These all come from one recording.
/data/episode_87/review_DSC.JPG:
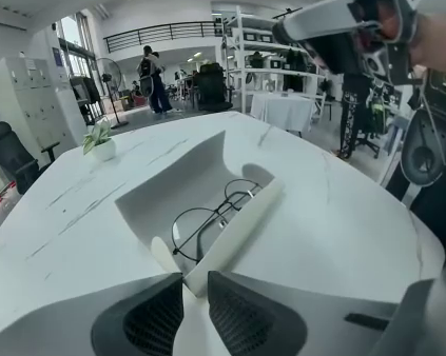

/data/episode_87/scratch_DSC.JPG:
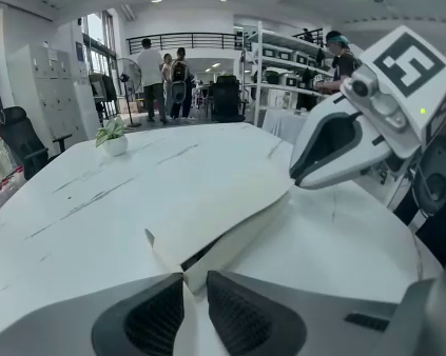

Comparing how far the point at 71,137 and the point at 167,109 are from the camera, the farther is the point at 167,109.
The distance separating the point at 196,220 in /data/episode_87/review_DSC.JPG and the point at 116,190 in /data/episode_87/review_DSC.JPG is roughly 162 mm.
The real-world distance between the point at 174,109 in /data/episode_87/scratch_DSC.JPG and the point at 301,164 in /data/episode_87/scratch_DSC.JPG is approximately 3763 mm.
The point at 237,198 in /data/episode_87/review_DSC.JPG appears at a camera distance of 186 mm.
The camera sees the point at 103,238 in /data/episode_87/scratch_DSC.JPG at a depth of 133 mm.
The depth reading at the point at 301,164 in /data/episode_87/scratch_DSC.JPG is 165 mm.
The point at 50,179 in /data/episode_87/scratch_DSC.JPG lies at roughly 236 mm from the camera.
